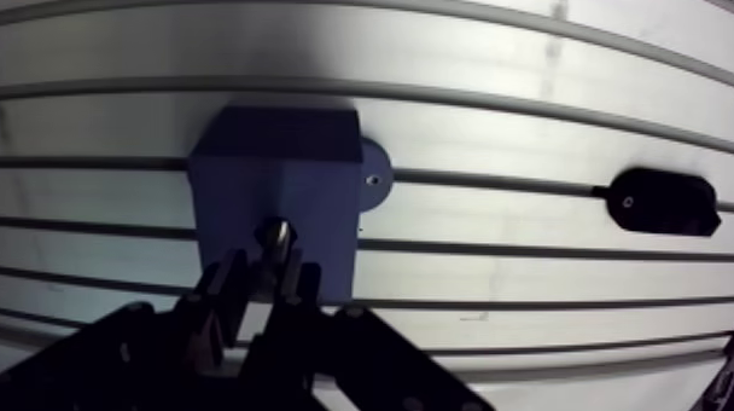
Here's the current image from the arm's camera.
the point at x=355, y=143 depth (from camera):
8.2 in
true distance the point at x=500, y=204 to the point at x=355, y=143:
4.7 in
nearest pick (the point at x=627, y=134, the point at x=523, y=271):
the point at x=627, y=134
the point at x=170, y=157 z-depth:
10.1 in
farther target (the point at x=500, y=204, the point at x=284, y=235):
the point at x=500, y=204
